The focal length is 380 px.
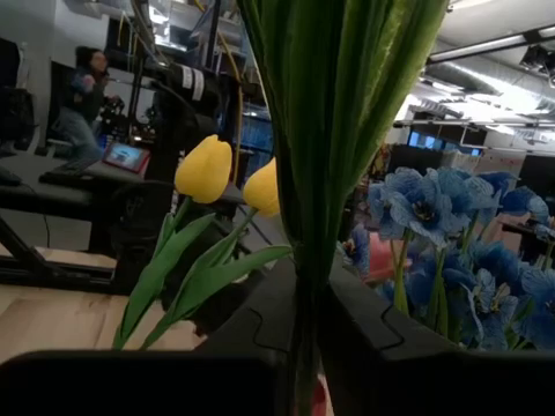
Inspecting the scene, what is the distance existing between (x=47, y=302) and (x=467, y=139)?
18.093 ft

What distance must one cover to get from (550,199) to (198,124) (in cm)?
271.5

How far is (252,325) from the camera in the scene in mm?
65

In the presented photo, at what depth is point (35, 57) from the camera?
14.465ft

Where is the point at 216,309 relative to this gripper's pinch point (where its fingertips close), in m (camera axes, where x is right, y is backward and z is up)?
(-0.080, -0.329, -0.100)

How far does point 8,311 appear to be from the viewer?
1.743 ft

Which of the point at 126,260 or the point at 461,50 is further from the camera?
the point at 461,50

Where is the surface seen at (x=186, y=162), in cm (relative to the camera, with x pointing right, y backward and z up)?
(-5.9, -24.3, 3.0)

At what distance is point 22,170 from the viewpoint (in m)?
1.052

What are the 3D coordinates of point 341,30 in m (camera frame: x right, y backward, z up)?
(0.013, -0.075, 0.035)

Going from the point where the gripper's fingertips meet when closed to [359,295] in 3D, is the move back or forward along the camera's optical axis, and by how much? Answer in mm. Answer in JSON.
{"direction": "back", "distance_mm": 29}

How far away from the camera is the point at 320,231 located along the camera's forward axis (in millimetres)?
85

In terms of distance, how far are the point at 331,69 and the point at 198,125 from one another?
1.483ft

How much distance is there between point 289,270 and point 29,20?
5.615 m

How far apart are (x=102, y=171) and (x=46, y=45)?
4572mm

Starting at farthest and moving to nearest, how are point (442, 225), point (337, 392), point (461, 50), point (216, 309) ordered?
1. point (461, 50)
2. point (216, 309)
3. point (442, 225)
4. point (337, 392)

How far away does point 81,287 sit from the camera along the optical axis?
0.635 meters

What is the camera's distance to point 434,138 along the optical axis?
5204 millimetres

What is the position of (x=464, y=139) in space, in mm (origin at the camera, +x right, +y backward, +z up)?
(2537, -5116, 935)

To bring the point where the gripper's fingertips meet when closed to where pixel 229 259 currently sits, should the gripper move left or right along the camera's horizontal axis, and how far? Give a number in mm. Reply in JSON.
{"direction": "left", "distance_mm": 44}

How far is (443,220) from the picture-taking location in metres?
0.150

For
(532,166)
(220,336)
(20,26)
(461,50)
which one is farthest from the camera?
(20,26)

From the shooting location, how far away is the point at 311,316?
0.294 feet

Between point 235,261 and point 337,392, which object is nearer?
point 337,392

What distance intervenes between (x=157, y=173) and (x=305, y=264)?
0.554 m

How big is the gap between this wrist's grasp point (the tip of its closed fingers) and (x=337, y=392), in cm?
3.4
